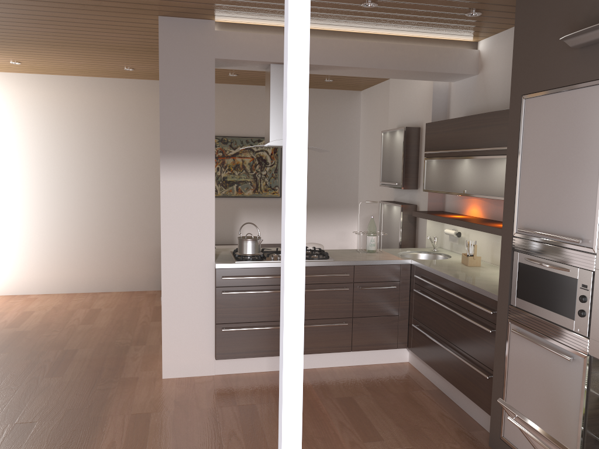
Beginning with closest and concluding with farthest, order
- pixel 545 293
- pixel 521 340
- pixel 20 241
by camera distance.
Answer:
pixel 545 293 < pixel 521 340 < pixel 20 241

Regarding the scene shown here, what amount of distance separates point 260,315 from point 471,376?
5.23ft

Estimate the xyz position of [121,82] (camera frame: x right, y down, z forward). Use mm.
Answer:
(-2205, -1762, 6444)

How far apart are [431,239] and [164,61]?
2.67 meters

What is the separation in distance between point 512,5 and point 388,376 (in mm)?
2813

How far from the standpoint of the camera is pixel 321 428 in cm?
329

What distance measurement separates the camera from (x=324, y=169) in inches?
280

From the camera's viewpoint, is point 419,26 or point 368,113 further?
point 368,113

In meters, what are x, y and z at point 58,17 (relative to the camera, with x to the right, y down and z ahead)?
(-1.77, -1.52, 3.80)

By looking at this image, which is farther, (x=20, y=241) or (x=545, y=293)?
(x=20, y=241)

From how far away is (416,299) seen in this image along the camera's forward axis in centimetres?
416

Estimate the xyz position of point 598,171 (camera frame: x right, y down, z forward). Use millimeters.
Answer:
(1319, -233, 2287)

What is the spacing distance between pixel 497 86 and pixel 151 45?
2.98 meters

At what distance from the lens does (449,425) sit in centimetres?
335

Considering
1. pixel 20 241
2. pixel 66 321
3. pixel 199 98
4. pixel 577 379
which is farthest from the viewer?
pixel 20 241

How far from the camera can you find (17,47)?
4.82m

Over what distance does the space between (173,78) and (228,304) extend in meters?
1.73

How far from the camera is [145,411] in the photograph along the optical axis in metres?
3.47

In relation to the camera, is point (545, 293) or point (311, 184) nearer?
point (545, 293)

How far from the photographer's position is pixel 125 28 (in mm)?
4065

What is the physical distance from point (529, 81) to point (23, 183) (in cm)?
583

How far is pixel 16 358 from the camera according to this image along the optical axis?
14.3 ft

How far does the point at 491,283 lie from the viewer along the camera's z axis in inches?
134
